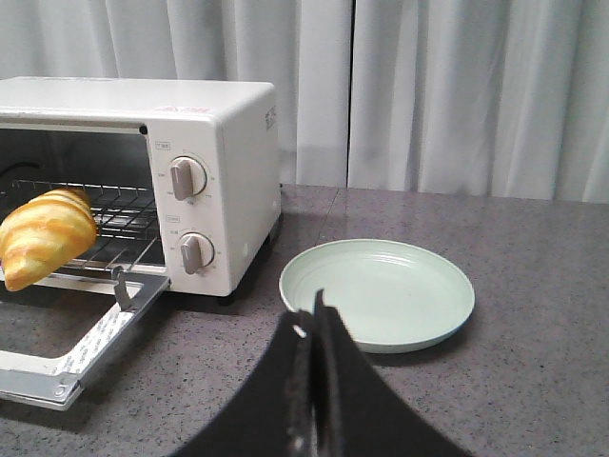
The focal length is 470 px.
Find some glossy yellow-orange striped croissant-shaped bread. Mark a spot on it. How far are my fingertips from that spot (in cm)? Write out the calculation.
Where the fingertips would meet: pixel (313, 346), depth ≈ 11.7 cm
Glossy yellow-orange striped croissant-shaped bread: pixel (49, 230), depth ≈ 41.5 cm
Ahead = object depth - fingertip depth = 41.5 - 11.7 = 29.8 cm
Right of the fingertips ≈ -22.4 cm
Down from the fingertips ≈ -2.0 cm
Straight-line distance = sqrt(ahead^2 + right^2 + down^2) = sqrt(29.8^2 + (-22.4)^2 + (-2.0)^2) = 37.3 cm
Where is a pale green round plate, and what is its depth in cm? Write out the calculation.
Position in the image: (401, 299)
Opposite edges: (282, 296), (474, 296)
Apparent size = 474 - 282 = 192 px
Physical size ≈ 18.9 cm
Distance from the camera = focal length * physical size / apparent size = 470 * 18.9 / 192 = 46.3 cm
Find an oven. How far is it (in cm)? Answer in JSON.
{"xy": [174, 159], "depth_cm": 40.9}
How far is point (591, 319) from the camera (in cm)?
47.0
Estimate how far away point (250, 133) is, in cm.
48.0
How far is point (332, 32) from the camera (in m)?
0.71
